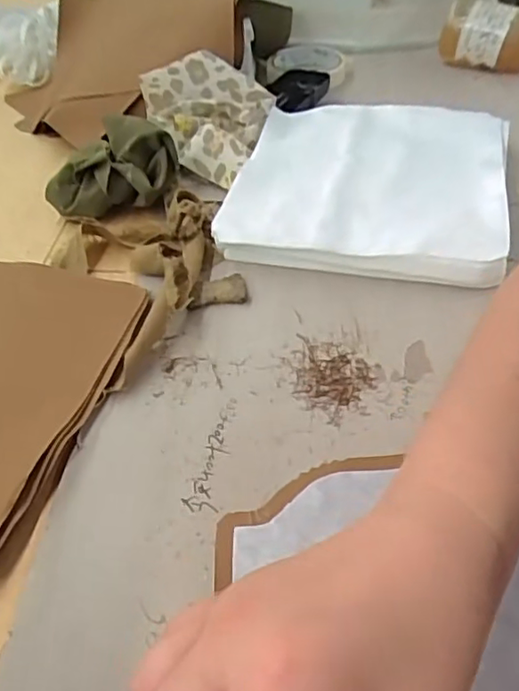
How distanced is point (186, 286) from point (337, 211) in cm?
13.3

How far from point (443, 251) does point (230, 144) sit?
0.733 feet

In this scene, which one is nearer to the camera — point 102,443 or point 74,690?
point 74,690

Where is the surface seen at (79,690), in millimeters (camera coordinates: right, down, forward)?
(-80, 154, 256)

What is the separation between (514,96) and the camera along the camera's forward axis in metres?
0.74

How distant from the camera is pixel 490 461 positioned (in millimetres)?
215

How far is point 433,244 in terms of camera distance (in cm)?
44.3

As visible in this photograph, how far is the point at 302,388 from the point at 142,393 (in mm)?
102

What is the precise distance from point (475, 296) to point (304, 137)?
22.7 cm

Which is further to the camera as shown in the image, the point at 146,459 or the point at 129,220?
the point at 129,220

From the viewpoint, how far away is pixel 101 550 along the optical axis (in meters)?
0.30

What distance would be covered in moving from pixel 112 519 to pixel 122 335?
0.459 feet

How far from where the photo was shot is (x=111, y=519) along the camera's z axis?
31.8cm

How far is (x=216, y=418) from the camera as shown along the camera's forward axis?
368 millimetres

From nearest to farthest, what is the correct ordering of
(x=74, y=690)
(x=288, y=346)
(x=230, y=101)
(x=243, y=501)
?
(x=74, y=690) → (x=243, y=501) → (x=288, y=346) → (x=230, y=101)

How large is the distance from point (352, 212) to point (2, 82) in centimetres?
49.3

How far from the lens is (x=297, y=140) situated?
559 millimetres

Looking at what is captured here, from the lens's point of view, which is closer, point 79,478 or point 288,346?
point 79,478

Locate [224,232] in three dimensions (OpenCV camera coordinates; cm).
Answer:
(-2.7, -8.5, 46.4)

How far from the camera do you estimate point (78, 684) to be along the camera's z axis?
25.8cm

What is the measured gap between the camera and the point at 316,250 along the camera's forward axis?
1.480 feet

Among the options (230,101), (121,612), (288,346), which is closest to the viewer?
(121,612)

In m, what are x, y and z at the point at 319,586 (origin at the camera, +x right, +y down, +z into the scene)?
(0.018, 0.073, 0.177)
